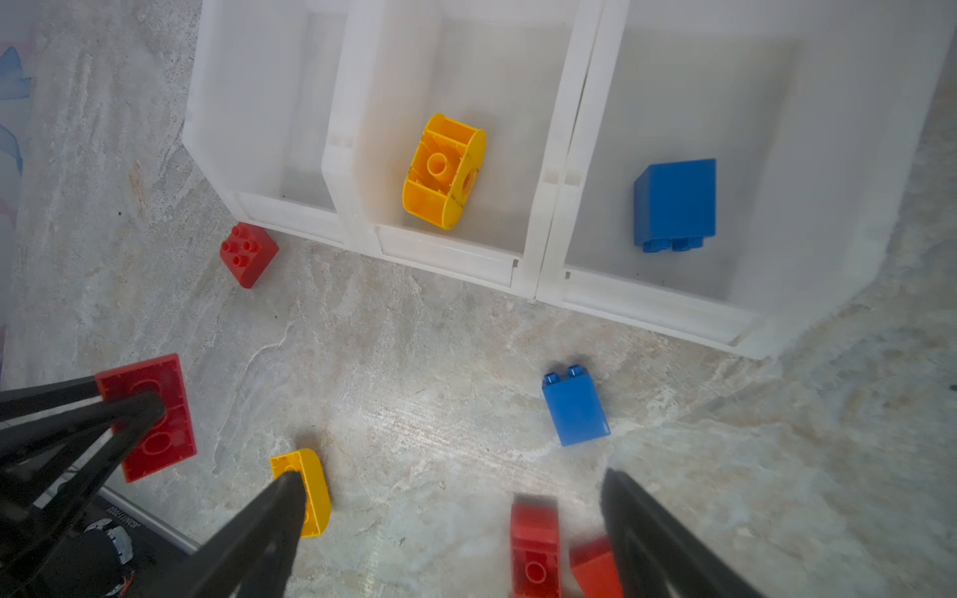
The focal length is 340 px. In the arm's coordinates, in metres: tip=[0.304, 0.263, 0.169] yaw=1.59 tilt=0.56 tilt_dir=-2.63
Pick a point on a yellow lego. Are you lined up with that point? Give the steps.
Yellow lego: pixel (450, 154)
Spot straight below the gripper: (512, 377)
Gap right in the picture: about -0.033 m
Gap up in the picture: about 0.139 m
Picture right, in the arm's axes = (cos(yaw), sin(yaw)) = (cos(1.59), sin(1.59)) = (-0.019, 1.000)
Picture up, in the arm's axes = (-sin(yaw), cos(yaw)) = (-1.000, -0.019)
Move = gap right * picture right + gap up * picture up = -0.033 * (-0.019, 1.000) + 0.139 * (-1.000, -0.019) = (-0.138, -0.036) m
New position = tip + move = (0.304, 0.263) + (-0.138, -0.036) = (0.166, 0.227) m
Distance to move = sqrt((-0.138)^2 + (-0.036)^2) = 0.143 m
Lined up (within 0.02 m)? 0.143 >= 0.02, so no
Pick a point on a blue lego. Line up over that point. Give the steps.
Blue lego: pixel (676, 194)
Spot straight below the gripper: (512, 377)
Gap right in the picture: about 0.093 m
Gap up in the picture: about 0.104 m
Picture right, in the arm's axes = (cos(yaw), sin(yaw)) = (cos(1.59), sin(1.59)) = (-0.019, 1.000)
Picture up, in the arm's axes = (-sin(yaw), cos(yaw)) = (-1.000, -0.019)
Move = gap right * picture right + gap up * picture up = 0.093 * (-0.019, 1.000) + 0.104 * (-1.000, -0.019) = (-0.106, 0.091) m
New position = tip + move = (0.304, 0.263) + (-0.106, 0.091) = (0.198, 0.354) m
Distance to move = sqrt((-0.106)^2 + 0.091^2) = 0.140 m
Lined up before the move (within 0.02 m)? 0.140 >= 0.02, so no
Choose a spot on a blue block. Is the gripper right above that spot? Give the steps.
Blue block: pixel (573, 401)
Spot straight below the gripper: (512, 377)
Gap right in the picture: about 0.041 m
Gap up in the picture: about -0.010 m
Picture right, in the arm's axes = (cos(yaw), sin(yaw)) = (cos(1.59), sin(1.59)) = (-0.019, 1.000)
Picture up, in the arm's axes = (-sin(yaw), cos(yaw)) = (-1.000, -0.019)
Move = gap right * picture right + gap up * picture up = 0.041 * (-0.019, 1.000) + (-0.010) * (-1.000, -0.019) = (0.009, 0.041) m
New position = tip + move = (0.304, 0.263) + (0.009, 0.041) = (0.313, 0.304) m
Distance to move = sqrt(0.009^2 + 0.041^2) = 0.042 m
Lined up (within 0.02 m)? 0.042 >= 0.02, so no
